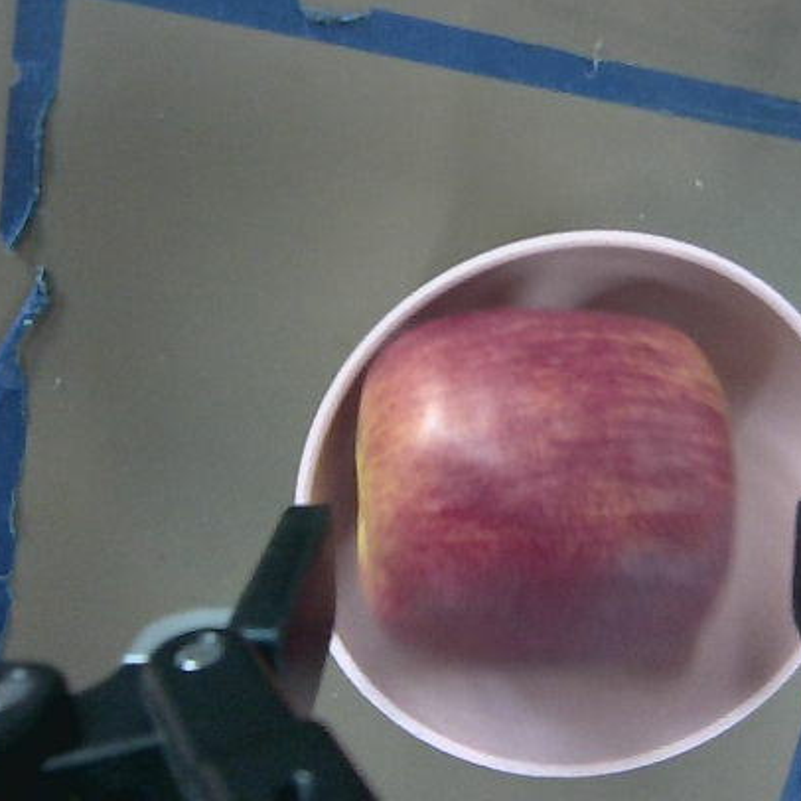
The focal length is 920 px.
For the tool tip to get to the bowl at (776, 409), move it 52mm to the right, 7mm up and 59mm forward.
